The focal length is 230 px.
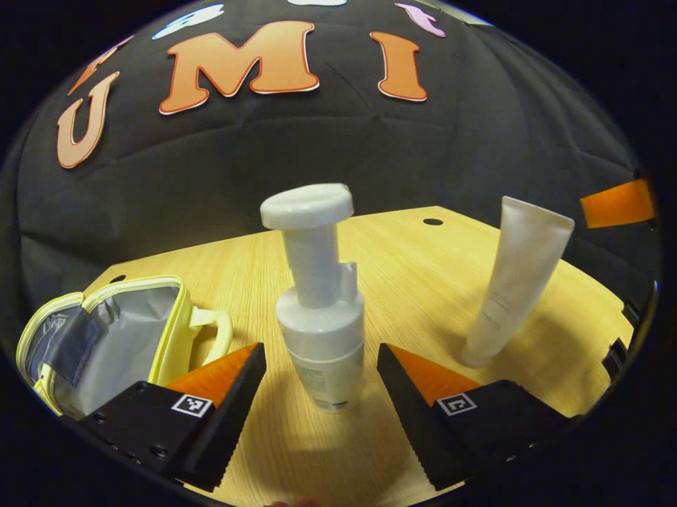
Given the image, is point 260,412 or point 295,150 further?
point 295,150

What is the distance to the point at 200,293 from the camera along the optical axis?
1.146 ft

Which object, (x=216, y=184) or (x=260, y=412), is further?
(x=216, y=184)

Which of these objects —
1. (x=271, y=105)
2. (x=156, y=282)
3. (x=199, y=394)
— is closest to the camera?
(x=199, y=394)

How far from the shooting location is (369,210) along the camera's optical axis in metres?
0.654

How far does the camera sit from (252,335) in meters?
0.257

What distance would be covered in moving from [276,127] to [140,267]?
1.866 ft

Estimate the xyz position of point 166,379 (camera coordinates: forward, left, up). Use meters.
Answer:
(0.121, 0.145, -0.123)

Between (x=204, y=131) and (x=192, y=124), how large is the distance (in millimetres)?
38

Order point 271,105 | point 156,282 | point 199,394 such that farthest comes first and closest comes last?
point 271,105, point 156,282, point 199,394

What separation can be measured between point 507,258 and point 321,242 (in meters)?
0.141

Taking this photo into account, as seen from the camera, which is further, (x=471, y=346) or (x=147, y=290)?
(x=147, y=290)

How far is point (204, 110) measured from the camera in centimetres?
34.2

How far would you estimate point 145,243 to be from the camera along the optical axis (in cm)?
48.0

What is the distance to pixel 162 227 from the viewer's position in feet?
1.541

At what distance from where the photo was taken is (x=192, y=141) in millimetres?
377

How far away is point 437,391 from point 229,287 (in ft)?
1.224

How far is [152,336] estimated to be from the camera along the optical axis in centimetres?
22.8

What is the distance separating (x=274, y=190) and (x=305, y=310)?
49.4 cm

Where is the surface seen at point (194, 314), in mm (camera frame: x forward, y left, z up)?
(227, 176, -85)

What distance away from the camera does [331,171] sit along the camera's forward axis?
547 mm

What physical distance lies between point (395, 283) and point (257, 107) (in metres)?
0.520

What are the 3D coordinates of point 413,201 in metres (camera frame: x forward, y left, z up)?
(0.675, -0.241, 0.189)
